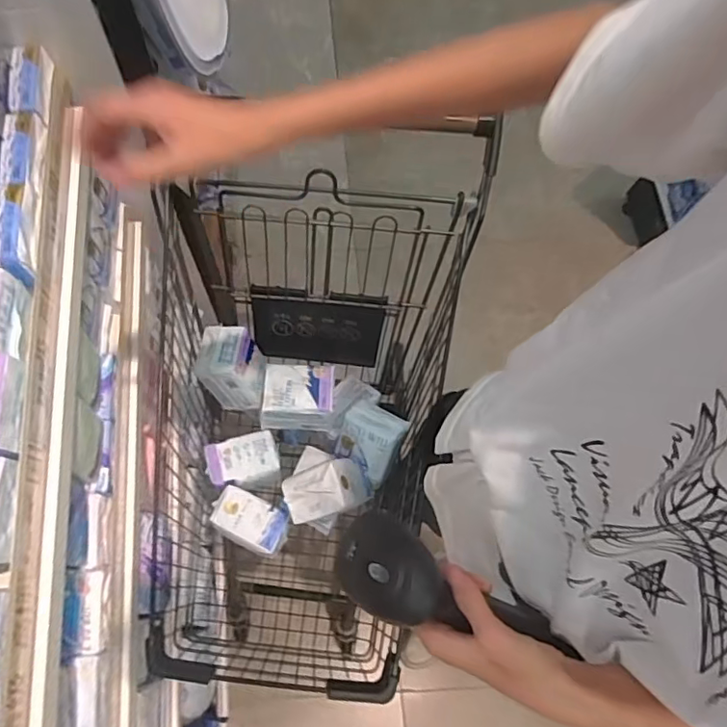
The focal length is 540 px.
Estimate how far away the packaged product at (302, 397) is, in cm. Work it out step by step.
Edges: (262, 396), (334, 396)
True size ≈ 12.3 cm
Size in the image = 334 - 262 = 72 px
Depth = focal length * true size / size in the image = 540 * 12.3 / 72 = 92.2 cm
